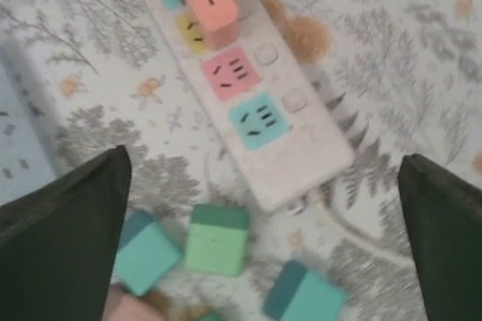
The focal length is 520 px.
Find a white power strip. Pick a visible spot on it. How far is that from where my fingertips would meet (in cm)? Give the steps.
Where the fingertips would meet: pixel (263, 163), depth ≈ 14.9 cm
White power strip: pixel (283, 138), depth ≈ 37.8 cm
Forward = object depth − fingertip depth = 37.8 − 14.9 = 22.9 cm
Right of the fingertips ≈ 1.2 cm
Down from the fingertips ≈ 1.2 cm
Straight-line distance = √(forward² + right² + down²) = √(22.9² + 1.2² + 1.2²) = 23.0 cm
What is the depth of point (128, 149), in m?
0.401
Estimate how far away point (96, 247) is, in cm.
12.2
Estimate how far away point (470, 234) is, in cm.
9.6
